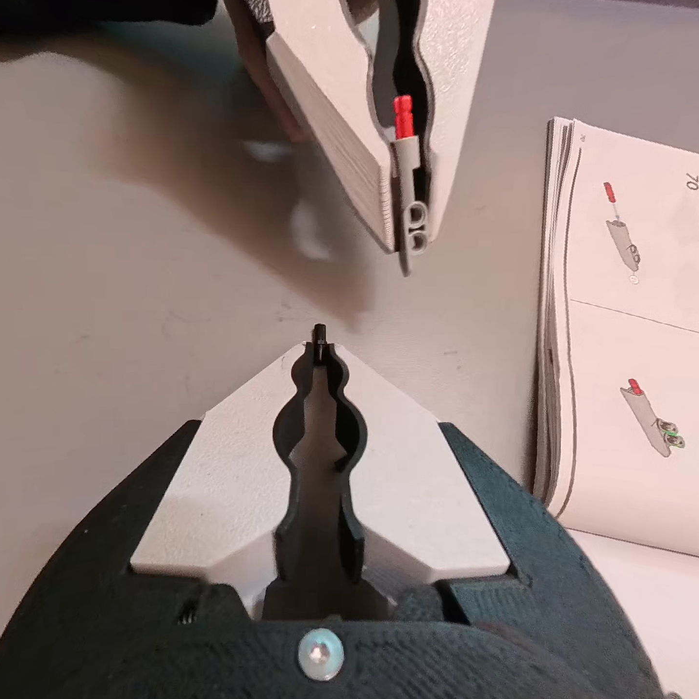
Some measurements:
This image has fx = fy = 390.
Q: Could you tell me how far apart the point at (203, 175) and the point at (379, 226) really are?
1) 9.9 cm
2) 5.7 cm
A: 1
Q: Straight-line distance, the point at (446, 671) to the point at (346, 497)?
1) 4.7 cm
2) 6.7 cm
3) 3.2 cm
4) 9.7 cm
A: 3
Q: Please tell me the depth of the point at (11, 354) as seen from the camera.
1) 23.8 cm
2) 41.4 cm
3) 13.6 cm
A: 3
Q: How far apart, point to point, are the point at (417, 641) and the point at (11, 354)?
1) 8.7 cm
2) 59.6 cm
3) 16.5 cm
4) 31.4 cm
A: 3
Q: Find the distance between the point at (446, 671) and the camera.
1) 2.9 cm
2) 4.6 cm
A: 2
Q: Is the point at (295, 196) out past 30 cm from the camera?
1) Yes
2) No
A: 2
Q: Need the closer of the point at (379, 226) and the point at (417, 641) to the camera.
1) the point at (417, 641)
2) the point at (379, 226)
A: 1
Q: What depth would a depth sensor at the camera report for the point at (346, 497)?
1) 10.5 cm
2) 15.0 cm
3) 21.4 cm
4) 7.4 cm
A: 4
